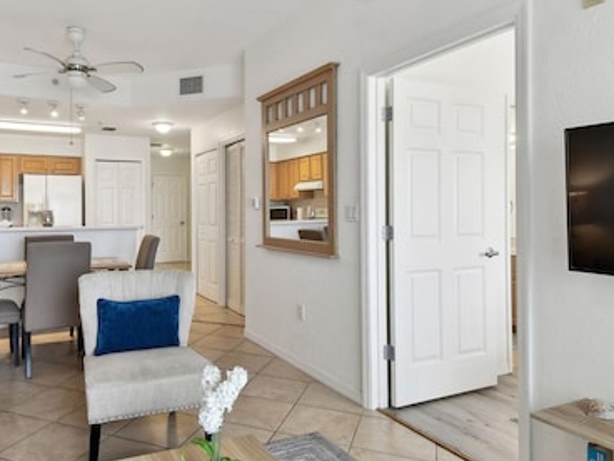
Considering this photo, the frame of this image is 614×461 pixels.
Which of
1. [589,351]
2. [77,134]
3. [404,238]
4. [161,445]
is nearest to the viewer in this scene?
[589,351]

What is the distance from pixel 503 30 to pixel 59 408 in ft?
10.6

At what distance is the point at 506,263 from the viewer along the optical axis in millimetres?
3500

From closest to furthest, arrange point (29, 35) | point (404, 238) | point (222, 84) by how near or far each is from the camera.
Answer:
1. point (404, 238)
2. point (29, 35)
3. point (222, 84)

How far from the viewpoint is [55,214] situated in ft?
22.7

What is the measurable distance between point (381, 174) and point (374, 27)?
902 millimetres

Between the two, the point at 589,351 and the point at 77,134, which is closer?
the point at 589,351

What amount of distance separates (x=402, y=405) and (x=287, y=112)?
2.31m

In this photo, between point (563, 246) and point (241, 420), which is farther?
point (241, 420)

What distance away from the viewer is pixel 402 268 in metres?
3.00

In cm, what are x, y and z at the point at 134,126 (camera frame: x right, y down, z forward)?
(-248, -149, 620)

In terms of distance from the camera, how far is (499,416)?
3.04 m

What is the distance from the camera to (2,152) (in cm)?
665

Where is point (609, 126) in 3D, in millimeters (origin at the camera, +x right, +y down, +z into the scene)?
(988, -353, 1719)

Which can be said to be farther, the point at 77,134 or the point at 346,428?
the point at 77,134

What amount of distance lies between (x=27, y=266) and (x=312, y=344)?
2216mm

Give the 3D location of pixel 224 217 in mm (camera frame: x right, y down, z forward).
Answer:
(-1075, -163, 5719)

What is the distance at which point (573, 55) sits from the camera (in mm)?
1950

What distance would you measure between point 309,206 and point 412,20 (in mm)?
1466

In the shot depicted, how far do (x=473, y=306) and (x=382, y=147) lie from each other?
1.24m

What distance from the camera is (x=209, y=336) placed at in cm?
453

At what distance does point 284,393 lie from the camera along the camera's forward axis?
3188mm

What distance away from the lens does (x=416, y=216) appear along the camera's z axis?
9.99ft
